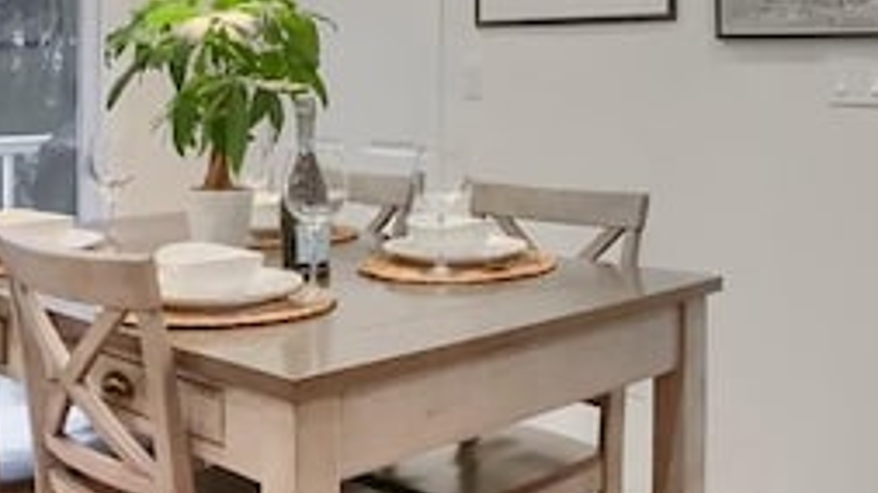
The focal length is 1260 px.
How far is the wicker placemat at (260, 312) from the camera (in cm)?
179.5
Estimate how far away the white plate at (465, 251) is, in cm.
223.9
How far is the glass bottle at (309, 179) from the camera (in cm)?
214.8
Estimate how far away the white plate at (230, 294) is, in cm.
182.2
